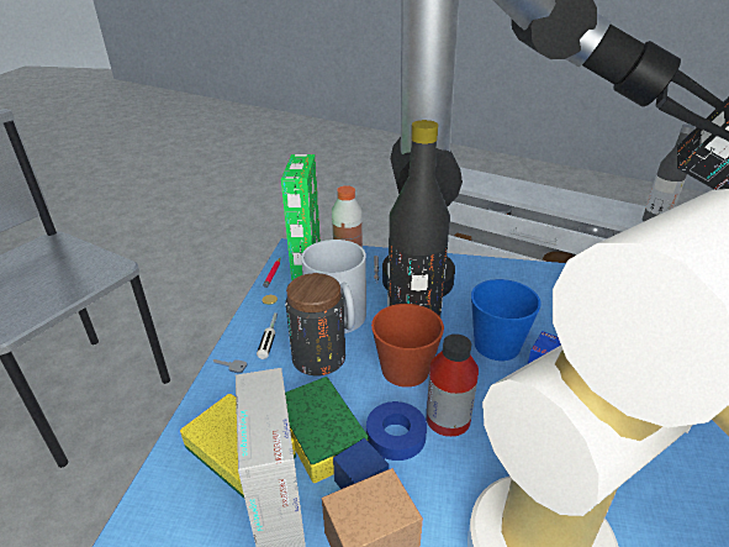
### Work out how far the jar seen at [316, 324] is from the camera's viewpoint. I need it in mm. Tell me briefly.
Along the camera's viewing axis, the jar seen at [316, 324] is 635 mm out.

### Depth ordering question: the screwdriver seen at [267, 340] in front of the cube seen at [358, 464] relative to the camera? Yes or no?
no

### Tell me how far into the scene the point at [575, 520] sits, measured from the camera. I need it in mm. Tell me briefly.
From where the picture was taken, the point at [575, 520] is about 399 mm away.

